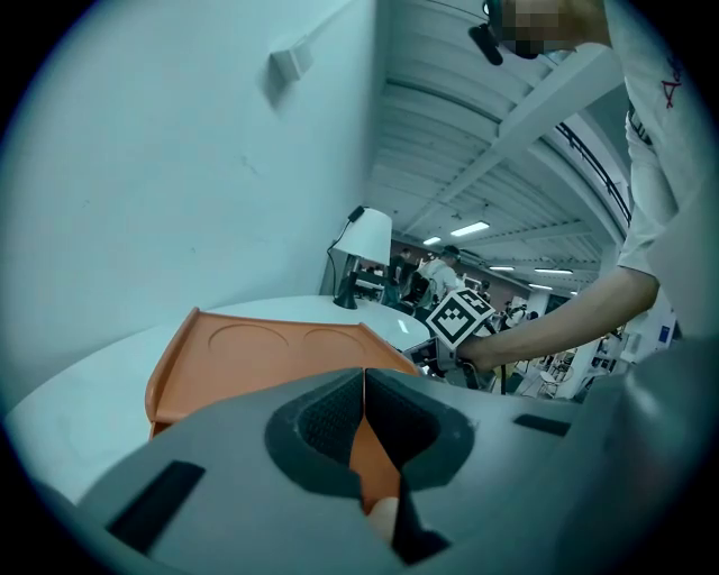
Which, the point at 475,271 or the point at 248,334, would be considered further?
the point at 475,271

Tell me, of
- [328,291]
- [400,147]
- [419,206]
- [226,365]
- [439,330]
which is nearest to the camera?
[226,365]

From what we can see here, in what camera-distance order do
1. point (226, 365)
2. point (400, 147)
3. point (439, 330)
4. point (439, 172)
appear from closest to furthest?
point (226, 365) → point (439, 330) → point (400, 147) → point (439, 172)

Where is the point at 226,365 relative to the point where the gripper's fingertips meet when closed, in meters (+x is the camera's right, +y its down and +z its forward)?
(-0.123, 0.014, 0.004)

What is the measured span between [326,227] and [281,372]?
94.8 centimetres

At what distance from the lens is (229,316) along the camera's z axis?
0.580ft

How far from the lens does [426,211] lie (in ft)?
11.24

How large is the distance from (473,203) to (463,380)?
11.394 ft

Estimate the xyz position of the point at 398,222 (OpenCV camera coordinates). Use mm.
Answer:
(978, -1731, 4408)

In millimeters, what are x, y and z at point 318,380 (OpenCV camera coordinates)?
(-25, 53, 87)

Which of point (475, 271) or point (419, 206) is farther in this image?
point (475, 271)

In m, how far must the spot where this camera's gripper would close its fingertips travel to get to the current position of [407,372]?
0.10

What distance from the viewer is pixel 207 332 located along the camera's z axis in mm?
135

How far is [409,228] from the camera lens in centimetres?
428.2

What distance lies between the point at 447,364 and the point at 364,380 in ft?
0.65

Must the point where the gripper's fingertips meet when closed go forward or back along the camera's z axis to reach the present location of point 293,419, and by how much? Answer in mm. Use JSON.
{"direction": "back", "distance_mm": 57}

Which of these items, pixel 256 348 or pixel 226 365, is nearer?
pixel 226 365

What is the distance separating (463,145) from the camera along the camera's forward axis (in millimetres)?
1476

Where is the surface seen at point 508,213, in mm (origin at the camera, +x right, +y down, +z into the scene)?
(2664, -1326, 2394)

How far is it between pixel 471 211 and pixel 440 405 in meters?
3.88

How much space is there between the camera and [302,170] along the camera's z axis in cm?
48.7

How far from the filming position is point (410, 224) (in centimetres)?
428.8

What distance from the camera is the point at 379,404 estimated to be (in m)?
0.09

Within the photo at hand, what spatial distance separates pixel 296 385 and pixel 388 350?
0.17 meters

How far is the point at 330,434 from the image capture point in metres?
0.07

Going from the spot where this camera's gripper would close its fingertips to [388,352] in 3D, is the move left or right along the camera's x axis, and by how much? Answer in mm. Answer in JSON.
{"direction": "right", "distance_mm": 28}

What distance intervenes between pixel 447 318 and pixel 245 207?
46.1cm
